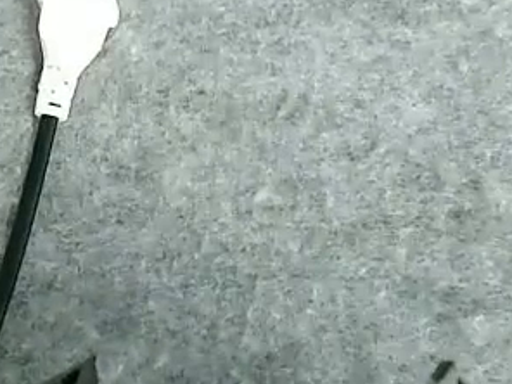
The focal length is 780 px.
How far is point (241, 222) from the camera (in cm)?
21.9
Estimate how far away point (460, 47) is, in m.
0.230
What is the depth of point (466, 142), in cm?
22.1
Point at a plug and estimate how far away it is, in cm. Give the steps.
Position in the image: (78, 18)
Edge pixels: (39, 36), (105, 37)
Apparent size = √((105 − 39)² + (37 − 36)²) = 66 px
Actual size ≈ 1.9 cm
Distance = focal length × actual size / apparent size = 780 × 1.9 / 66 = 22.5 cm
